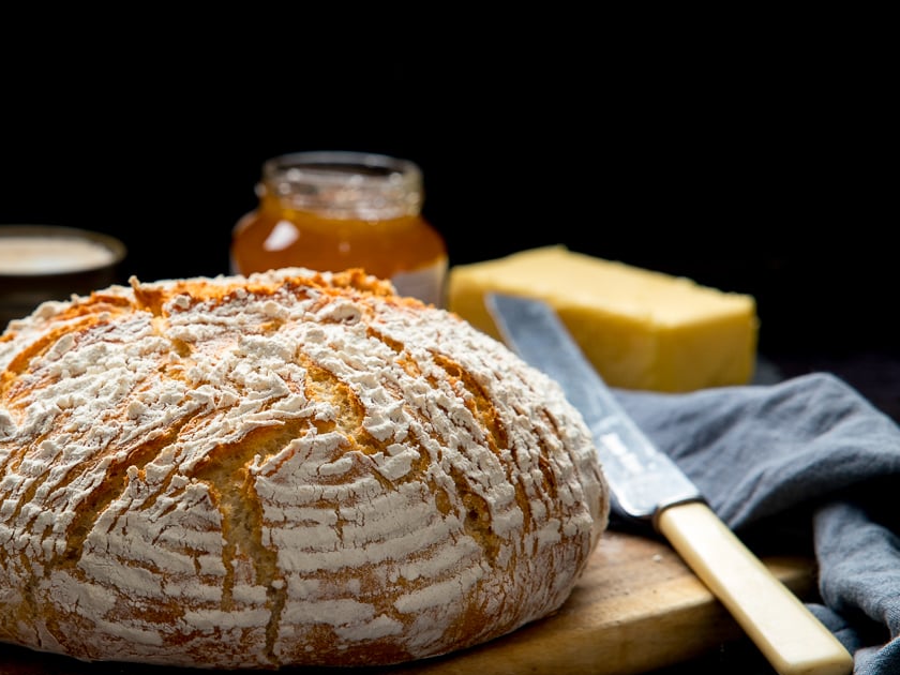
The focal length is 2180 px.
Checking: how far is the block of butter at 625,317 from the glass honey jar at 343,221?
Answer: I get 136 mm.
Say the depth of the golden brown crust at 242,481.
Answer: 649 mm.
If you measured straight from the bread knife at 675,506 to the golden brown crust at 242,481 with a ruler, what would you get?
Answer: Approximately 171 mm.
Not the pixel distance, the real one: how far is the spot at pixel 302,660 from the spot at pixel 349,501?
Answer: They're about 49 mm apart.
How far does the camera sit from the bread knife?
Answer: The depth is 738 mm.
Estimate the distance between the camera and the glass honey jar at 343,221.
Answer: It's 886 mm away.
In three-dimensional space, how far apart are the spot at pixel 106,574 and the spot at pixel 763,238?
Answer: They're about 671 mm apart.
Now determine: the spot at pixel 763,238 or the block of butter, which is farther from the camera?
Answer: Farther: the spot at pixel 763,238
